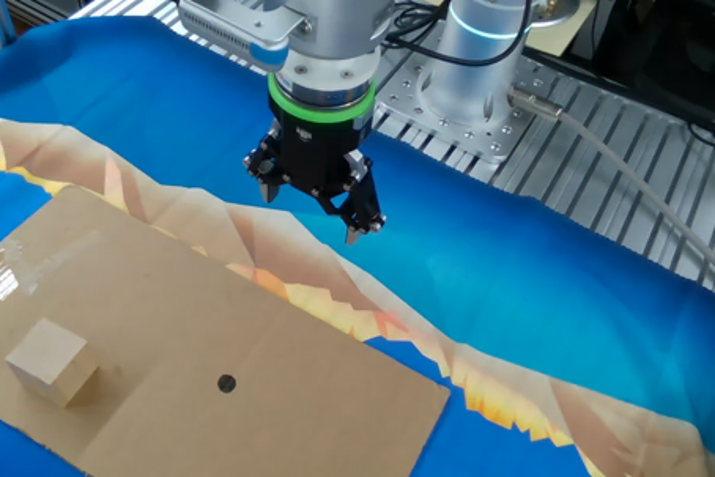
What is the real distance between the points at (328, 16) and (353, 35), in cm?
2.6
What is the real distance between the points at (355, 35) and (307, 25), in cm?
3.5
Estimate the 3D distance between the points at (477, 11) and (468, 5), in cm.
1.7
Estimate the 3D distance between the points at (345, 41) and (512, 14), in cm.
54.6
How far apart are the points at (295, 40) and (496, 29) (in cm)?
56.2
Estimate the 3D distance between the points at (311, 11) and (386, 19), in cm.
6.6
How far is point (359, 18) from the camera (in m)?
0.506
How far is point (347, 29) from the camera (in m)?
0.509
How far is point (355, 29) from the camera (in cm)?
51.2
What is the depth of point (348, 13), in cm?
49.9
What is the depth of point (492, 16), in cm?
99.2
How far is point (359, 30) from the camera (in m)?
0.515
